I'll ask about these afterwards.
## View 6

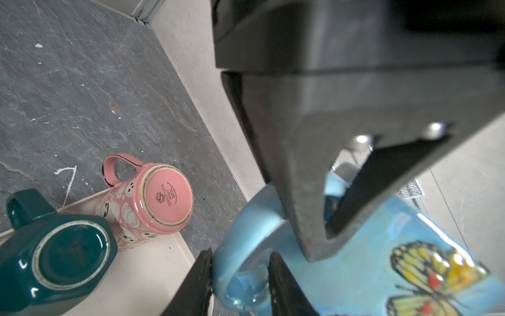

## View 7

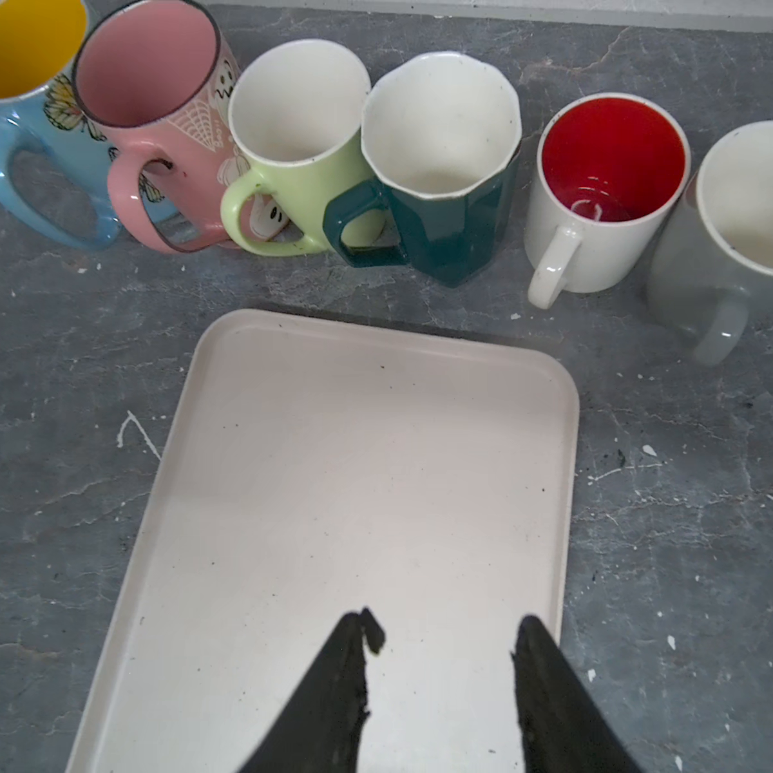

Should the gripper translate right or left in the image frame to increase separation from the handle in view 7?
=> left
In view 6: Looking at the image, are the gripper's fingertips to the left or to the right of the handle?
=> right
